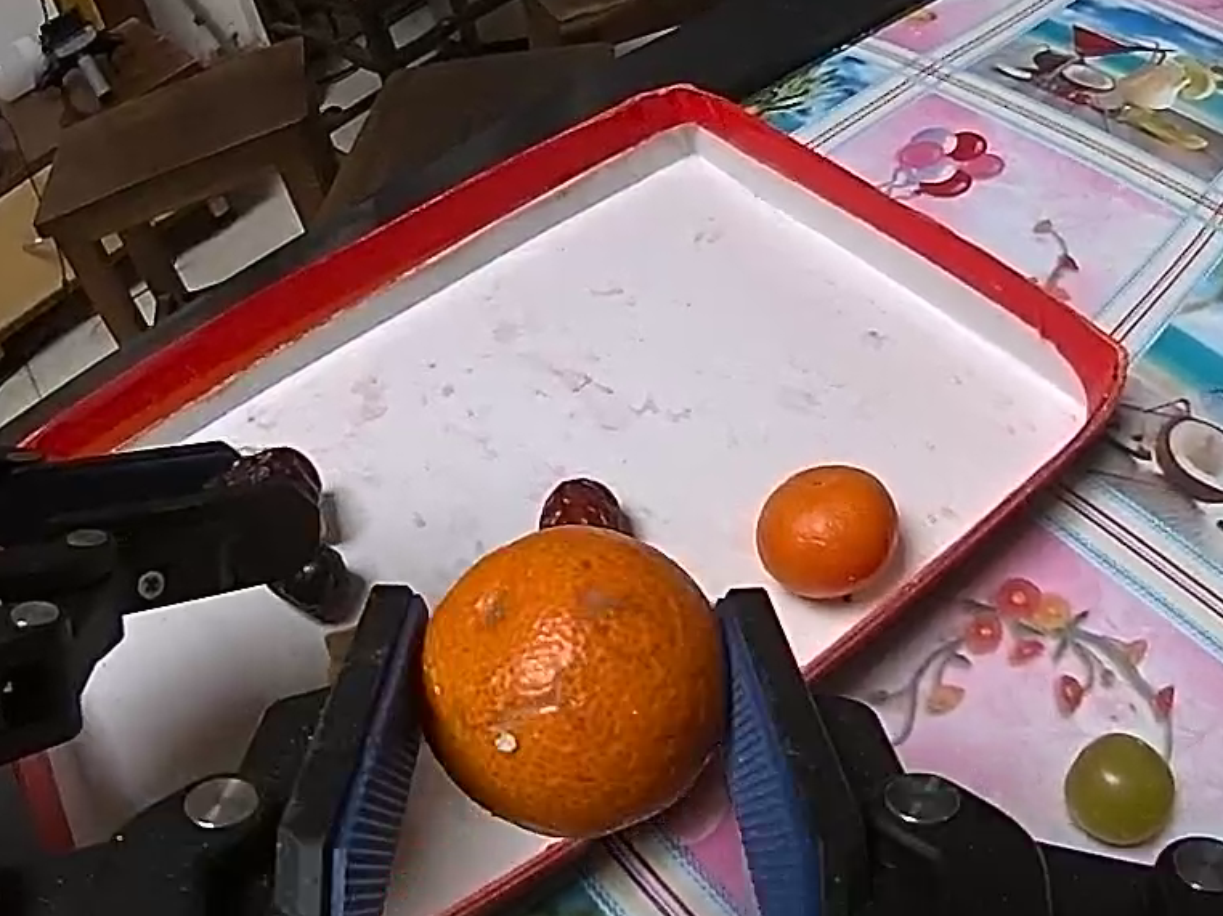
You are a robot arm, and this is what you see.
If you set aside whichever of the large orange at pixel x=573, y=682 and the green grape at pixel x=1119, y=786 is farther from the camera, is the large orange at pixel x=573, y=682 what remains?
(A) yes
(B) no
A
If the gripper always grabs whichever remaining object is closest to the camera, would it grab the green grape at pixel x=1119, y=786 earlier than the large orange at pixel x=573, y=682?
(A) no
(B) yes
A
Looking from the camera, where would a wedge on the green grape at pixel x=1119, y=786 stop it from drifting sideways into the large orange at pixel x=573, y=682, left or right?
(A) left
(B) right
A
If a vertical crop line were drawn between the large orange at pixel x=573, y=682 and the green grape at pixel x=1119, y=786, which side, right or left, should you keep to retain the large orange at pixel x=573, y=682?
(A) right
(B) left
B
